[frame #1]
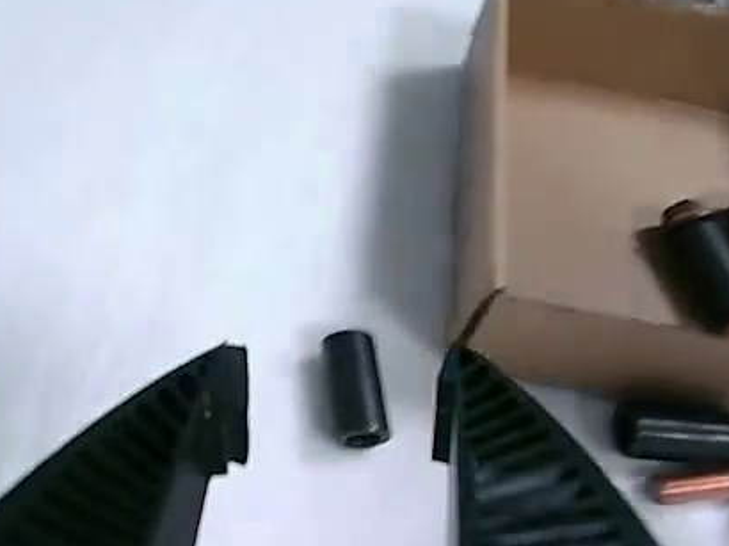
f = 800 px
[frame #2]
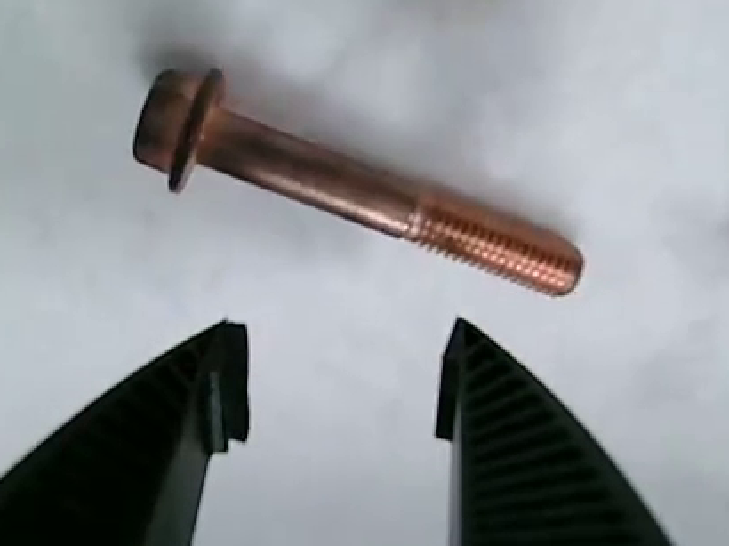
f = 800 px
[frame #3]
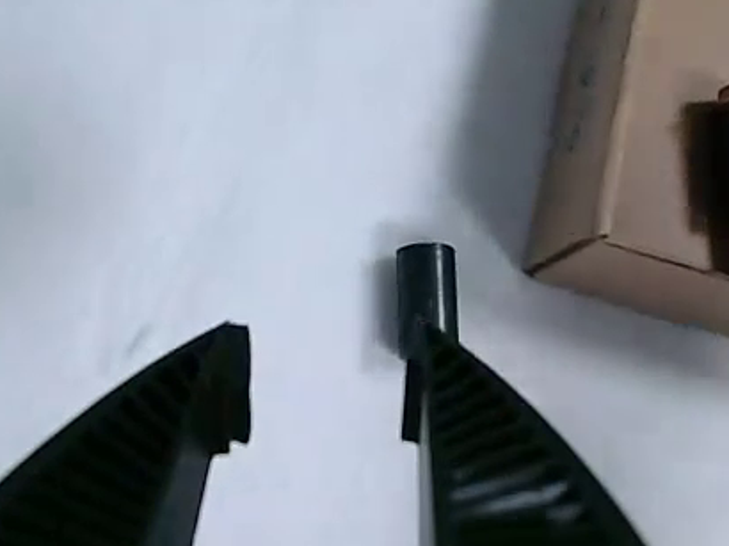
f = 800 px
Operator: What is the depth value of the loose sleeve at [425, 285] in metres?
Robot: 0.247m
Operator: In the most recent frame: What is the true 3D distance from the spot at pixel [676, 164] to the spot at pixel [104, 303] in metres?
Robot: 0.200m
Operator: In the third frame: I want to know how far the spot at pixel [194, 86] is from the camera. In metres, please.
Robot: 0.268m
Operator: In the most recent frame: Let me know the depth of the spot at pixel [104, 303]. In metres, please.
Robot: 0.244m
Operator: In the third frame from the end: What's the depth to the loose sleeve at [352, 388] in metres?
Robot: 0.252m
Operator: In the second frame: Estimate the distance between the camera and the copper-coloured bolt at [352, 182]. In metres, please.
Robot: 0.141m
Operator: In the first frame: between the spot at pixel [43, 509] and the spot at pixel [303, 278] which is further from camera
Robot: the spot at pixel [303, 278]
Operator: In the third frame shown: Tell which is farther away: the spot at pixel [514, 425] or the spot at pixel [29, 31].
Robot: the spot at pixel [29, 31]
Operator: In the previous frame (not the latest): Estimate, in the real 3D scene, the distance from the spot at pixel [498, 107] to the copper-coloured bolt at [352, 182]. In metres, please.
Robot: 0.027m
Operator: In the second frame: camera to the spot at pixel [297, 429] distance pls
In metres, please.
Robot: 0.187m
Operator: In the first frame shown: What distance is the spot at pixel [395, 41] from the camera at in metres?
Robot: 0.371m
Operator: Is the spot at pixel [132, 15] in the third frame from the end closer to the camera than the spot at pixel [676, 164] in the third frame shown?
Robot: no
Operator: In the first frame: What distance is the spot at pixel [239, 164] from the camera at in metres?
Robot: 0.314m
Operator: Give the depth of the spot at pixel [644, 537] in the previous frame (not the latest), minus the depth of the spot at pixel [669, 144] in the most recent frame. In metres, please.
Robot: -0.199m
